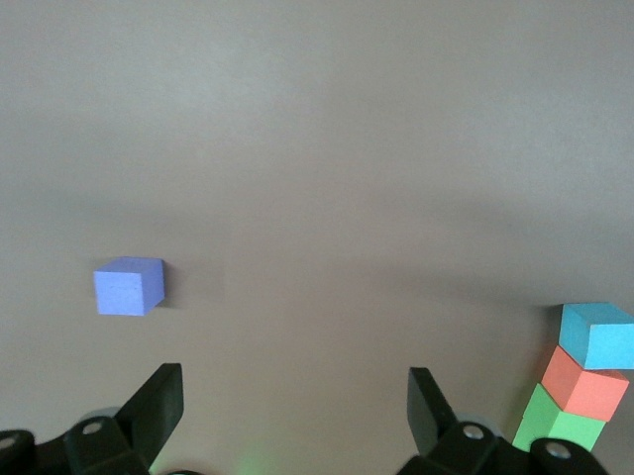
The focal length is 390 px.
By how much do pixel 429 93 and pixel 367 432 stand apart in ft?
1.607

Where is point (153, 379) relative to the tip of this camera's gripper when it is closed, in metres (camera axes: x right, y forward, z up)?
(-0.049, -0.029, 0.013)

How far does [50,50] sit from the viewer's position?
0.467 m

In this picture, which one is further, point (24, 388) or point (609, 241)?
point (24, 388)

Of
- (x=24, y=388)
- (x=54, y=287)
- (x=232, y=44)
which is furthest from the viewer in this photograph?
(x=24, y=388)

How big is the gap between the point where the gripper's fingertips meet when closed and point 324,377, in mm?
422

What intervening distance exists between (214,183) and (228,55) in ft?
0.508

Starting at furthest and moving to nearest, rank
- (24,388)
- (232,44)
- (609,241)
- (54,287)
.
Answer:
(24,388) > (54,287) > (609,241) > (232,44)

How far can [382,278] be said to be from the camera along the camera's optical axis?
515 mm

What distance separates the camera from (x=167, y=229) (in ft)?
1.698

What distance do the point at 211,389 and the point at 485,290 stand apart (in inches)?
16.71

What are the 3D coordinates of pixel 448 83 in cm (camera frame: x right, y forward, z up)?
(15.0, 44.7, 18.5)

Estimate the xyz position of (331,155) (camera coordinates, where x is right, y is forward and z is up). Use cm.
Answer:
(1.4, 47.8, 10.7)

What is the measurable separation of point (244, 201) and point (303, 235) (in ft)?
0.292

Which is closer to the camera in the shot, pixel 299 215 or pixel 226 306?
pixel 299 215

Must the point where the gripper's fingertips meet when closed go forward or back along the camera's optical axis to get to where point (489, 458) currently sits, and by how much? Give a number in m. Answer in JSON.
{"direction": "back", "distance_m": 0.069}

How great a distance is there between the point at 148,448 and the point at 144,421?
1.3 cm

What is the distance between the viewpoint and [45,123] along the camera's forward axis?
49.1 cm

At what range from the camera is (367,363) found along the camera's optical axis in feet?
1.810

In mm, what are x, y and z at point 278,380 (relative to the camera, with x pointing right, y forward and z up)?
(-61, 569, -206)

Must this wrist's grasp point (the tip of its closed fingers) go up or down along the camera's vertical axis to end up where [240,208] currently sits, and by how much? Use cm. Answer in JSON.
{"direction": "up", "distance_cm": 10.6}

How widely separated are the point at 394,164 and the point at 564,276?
26.8 centimetres

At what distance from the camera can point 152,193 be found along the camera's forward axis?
1.660 feet

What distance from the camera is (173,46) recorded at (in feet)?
1.496

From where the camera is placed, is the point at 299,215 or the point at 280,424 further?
the point at 280,424

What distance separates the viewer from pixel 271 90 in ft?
1.516

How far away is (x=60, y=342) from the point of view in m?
0.578
